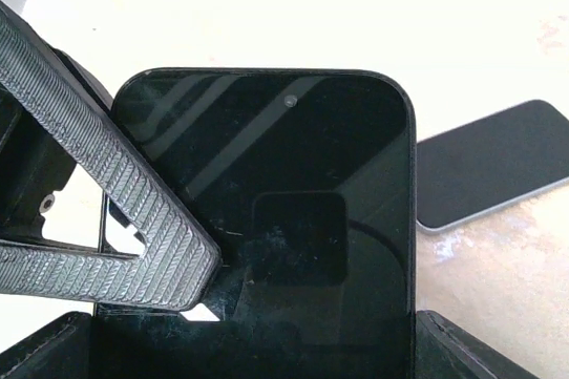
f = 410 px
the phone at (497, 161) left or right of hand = right
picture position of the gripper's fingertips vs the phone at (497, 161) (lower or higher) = lower
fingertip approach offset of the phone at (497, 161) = 20.8 centimeters
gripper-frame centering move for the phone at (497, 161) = 17.9 centimeters right; 3.8 centimeters down
